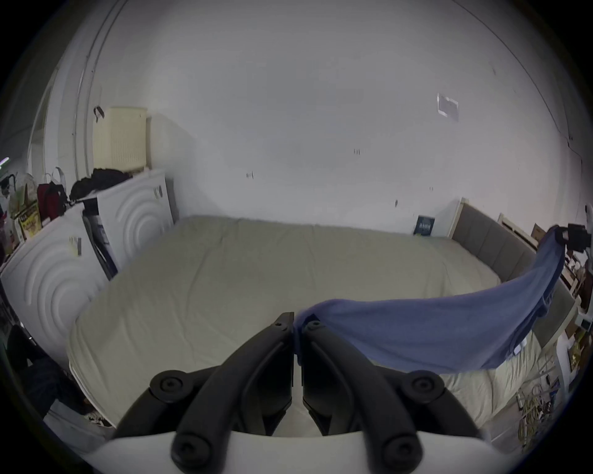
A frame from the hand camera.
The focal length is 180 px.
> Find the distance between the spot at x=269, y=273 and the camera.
About 25.5 inches
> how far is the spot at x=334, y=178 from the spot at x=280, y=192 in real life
About 13.9 inches
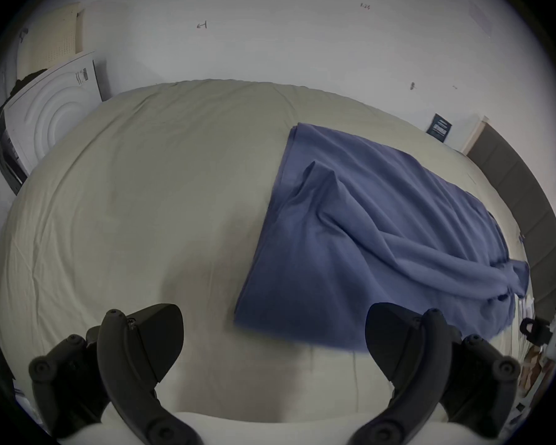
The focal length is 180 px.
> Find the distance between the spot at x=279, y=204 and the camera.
About 6.4 inches
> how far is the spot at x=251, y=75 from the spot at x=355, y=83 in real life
About 18.4 inches
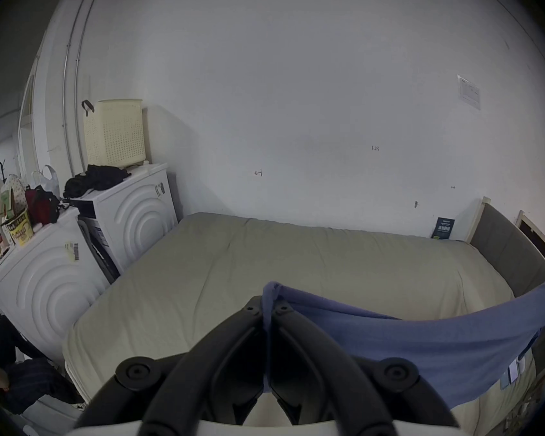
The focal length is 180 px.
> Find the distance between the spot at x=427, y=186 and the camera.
About 33.1 inches
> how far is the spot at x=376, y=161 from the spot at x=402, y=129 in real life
About 9.7 inches
